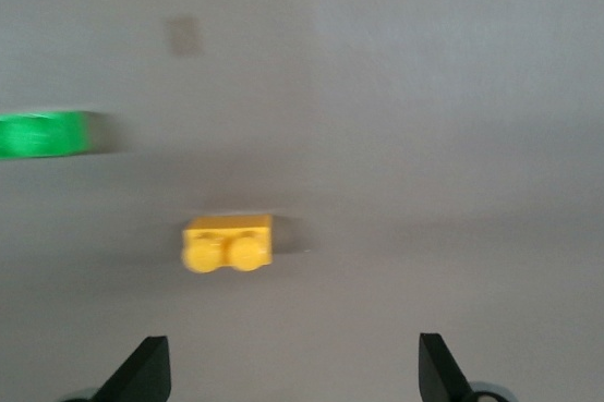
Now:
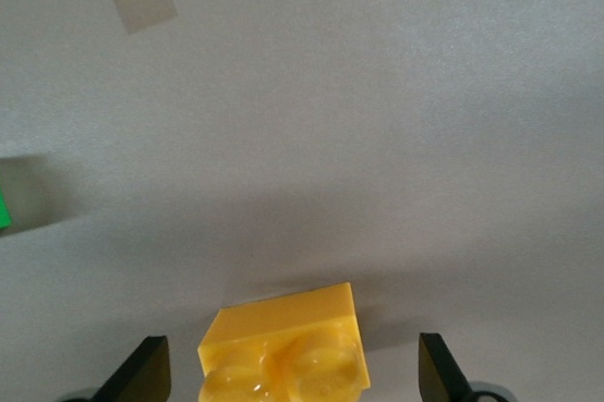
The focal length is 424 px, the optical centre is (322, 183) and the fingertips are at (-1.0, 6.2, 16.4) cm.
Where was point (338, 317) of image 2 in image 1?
[260, 227]
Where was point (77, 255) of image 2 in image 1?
[124, 172]
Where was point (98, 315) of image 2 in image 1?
[128, 208]
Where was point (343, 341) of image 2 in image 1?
[260, 238]
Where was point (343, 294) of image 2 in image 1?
[266, 218]
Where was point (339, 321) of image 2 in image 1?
[260, 229]
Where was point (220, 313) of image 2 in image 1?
[197, 218]
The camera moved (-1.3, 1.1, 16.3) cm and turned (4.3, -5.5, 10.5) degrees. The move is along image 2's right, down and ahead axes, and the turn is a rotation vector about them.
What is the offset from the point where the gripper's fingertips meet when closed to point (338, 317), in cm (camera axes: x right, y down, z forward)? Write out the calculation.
Same point in image 1: (260, 227)
Lens distortion: small
Without the rotation = (260, 227) rotated by (-4.3, 5.5, -10.5) degrees = (312, 266)
Disparity in y = 266 - 317 = -51 px
Pixels from centre = 266 - 183 = 83 px
Depth = (focal length * move down - pixels from centre * move ahead) / disparity = (424 * 1.1 - 83 * 16.3) / (-51) = (466.4 - 1352.9) / (-51) = -886.5 / (-51) = 17.4 cm
Right of the camera = (x - centre x) * depth / focal length = (338 - 322) * 17.4 / 424 = 0.7 cm
Down from the camera = (y - centre y) * depth / focal length = (317 - 183) * 17.4 / 424 = 5.5 cm
From the fingertips = (right, down, depth) - fingertips = (0.7, 5.5, 17.4) - (-1.0, 6.2, 16.4) = (1.7, -0.7, 1.0) cm
If I closed now, would that point be between the fingertips? maybe
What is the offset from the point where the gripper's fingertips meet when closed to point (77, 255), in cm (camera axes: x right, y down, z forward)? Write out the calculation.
Same point in image 1: (124, 172)
Lens distortion: small
Without the rotation = (124, 172) rotated by (-4.3, 5.5, -10.5) degrees = (175, 235)
Disparity in x = 175 - 77 = 98 px
Pixels from centre = 175 - 322 = -147 px
Depth = (focal length * move right - pixels from centre * move ahead) / disparity = (424 * (-1.3) - (-147) * 16.3) / 98 = (-551.2 - (-2396.1)) / 98 = 1844.9 / 98 = 18.8 cm
Right of the camera = (x - centre x) * depth / focal length = (77 - 322) * 18.8 / 424 = -10.9 cm
Down from the camera = (y - centre y) * depth / focal length = (255 - 183) * 18.8 / 424 = 3.2 cm
From the fingertips = (right, down, depth) - fingertips = (-10.9, 3.2, 18.8) - (-1.0, 6.2, 16.4) = (-9.9, -3.0, 2.4) cm
If I closed now, would that point be between the fingertips? no
